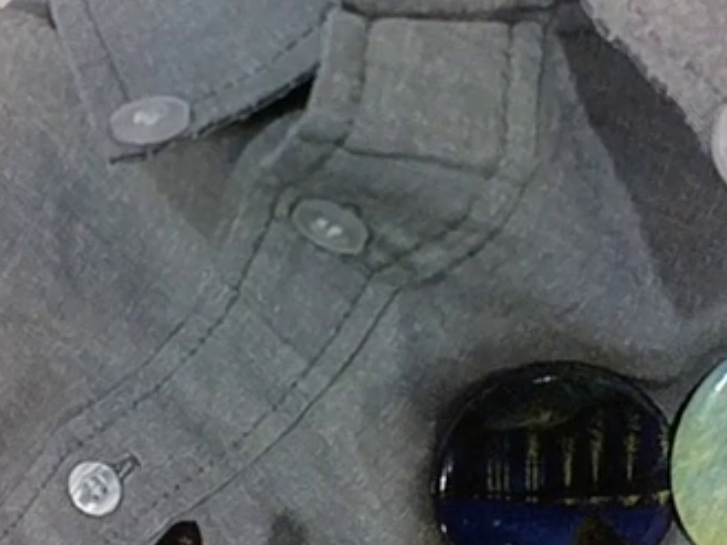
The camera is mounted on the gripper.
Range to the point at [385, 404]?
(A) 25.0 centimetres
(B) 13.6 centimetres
B
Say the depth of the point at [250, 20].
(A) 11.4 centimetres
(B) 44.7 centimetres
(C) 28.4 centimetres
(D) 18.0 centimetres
A
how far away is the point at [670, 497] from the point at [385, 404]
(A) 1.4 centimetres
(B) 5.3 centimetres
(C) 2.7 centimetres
B
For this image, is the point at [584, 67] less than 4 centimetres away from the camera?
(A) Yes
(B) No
B
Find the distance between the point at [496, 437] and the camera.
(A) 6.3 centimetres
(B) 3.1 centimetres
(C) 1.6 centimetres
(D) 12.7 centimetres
D
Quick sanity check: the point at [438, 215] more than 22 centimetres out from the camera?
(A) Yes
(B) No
B
